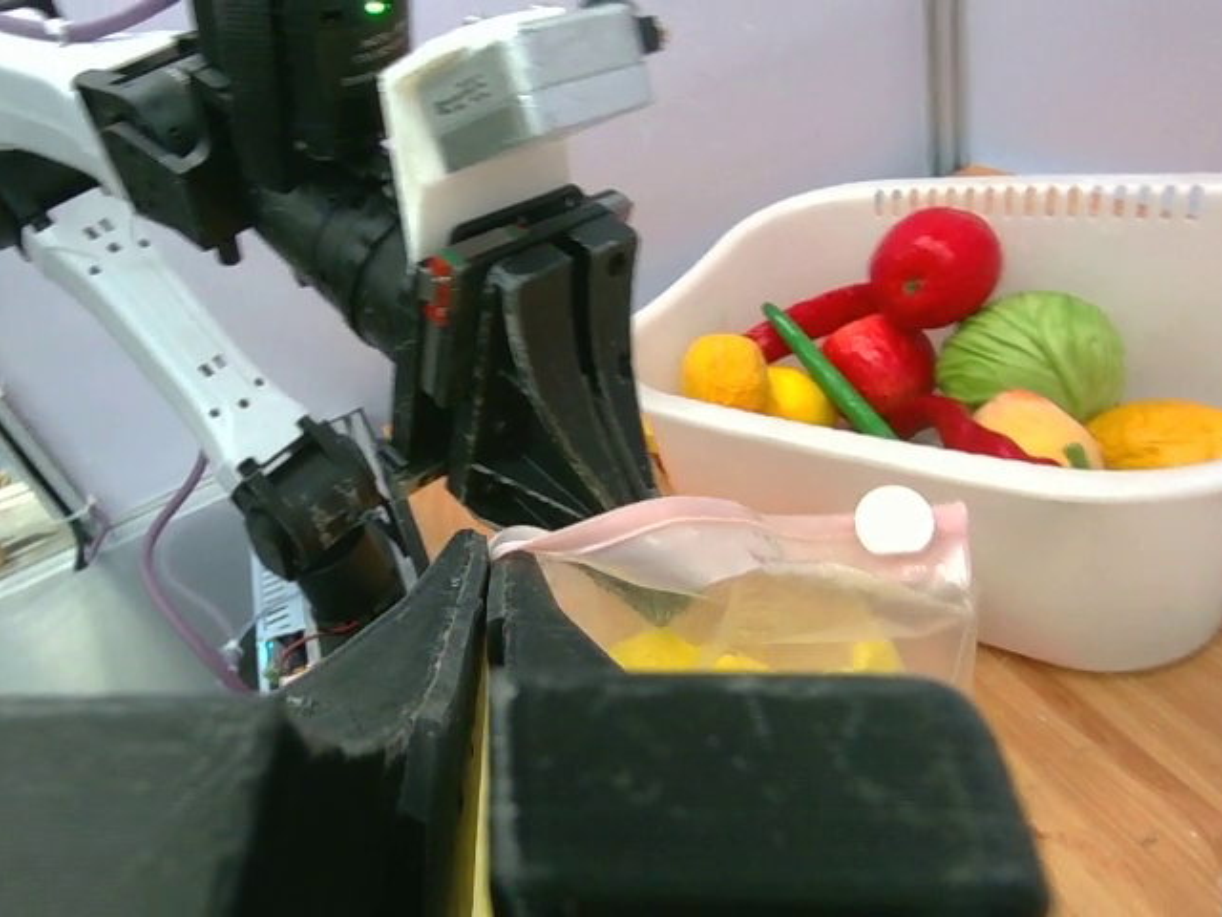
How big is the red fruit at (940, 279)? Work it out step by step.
Physical size: about 7.4 cm
Opposite edges: (918, 210), (954, 321)
Size in pixels = sqrt((954 - 918)^2 + (321 - 210)^2) = 117 px
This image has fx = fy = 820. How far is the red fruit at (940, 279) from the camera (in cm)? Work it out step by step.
Distance = focal length * physical size / size in pixels = 820 * 7.4 / 117 = 51.9 cm
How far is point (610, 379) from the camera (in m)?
0.24
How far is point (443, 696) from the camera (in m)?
0.08
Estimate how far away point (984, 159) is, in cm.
90.6
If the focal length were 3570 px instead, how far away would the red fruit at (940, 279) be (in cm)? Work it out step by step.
Distance = focal length * physical size / size in pixels = 3570 * 7.4 / 117 = 225.8 cm
